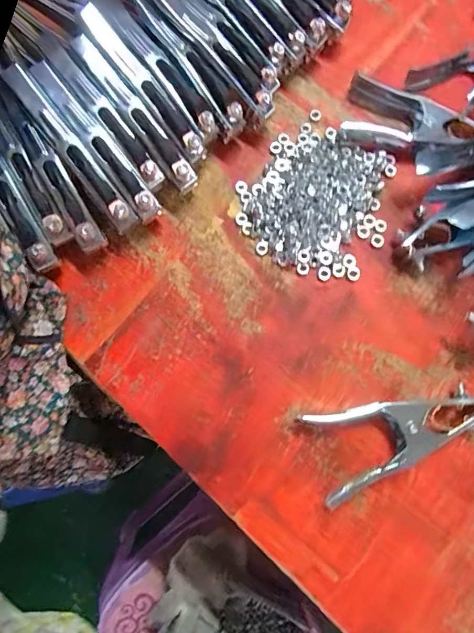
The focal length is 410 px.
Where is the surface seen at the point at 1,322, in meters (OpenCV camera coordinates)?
(-0.166, 0.004, 0.292)

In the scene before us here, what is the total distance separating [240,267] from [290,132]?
16.6 cm

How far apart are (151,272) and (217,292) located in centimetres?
7.1

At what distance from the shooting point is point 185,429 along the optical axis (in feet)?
1.278

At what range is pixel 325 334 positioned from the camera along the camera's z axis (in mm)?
409

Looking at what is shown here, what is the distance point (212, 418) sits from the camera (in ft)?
1.287

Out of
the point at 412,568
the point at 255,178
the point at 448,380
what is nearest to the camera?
the point at 412,568

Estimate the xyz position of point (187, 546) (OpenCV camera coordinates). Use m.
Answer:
(-0.070, 0.324, 0.581)

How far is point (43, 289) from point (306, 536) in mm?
332

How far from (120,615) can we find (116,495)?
0.581 meters

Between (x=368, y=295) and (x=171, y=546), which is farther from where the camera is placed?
(x=171, y=546)

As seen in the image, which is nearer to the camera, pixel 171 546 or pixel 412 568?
pixel 412 568

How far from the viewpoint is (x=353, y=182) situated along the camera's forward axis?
425 millimetres

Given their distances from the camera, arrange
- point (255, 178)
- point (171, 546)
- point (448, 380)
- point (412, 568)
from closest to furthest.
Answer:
point (412, 568) → point (448, 380) → point (255, 178) → point (171, 546)

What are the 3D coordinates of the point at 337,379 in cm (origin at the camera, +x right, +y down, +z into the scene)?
(9.8, 6.1, 40.0)

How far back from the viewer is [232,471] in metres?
0.382

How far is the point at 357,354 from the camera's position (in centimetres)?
40.5

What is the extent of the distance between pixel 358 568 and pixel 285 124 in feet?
1.469

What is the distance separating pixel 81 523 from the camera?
3.566 feet

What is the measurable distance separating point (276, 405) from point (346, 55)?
0.403 m

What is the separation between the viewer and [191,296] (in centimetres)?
41.7

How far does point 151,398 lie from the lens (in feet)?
1.294
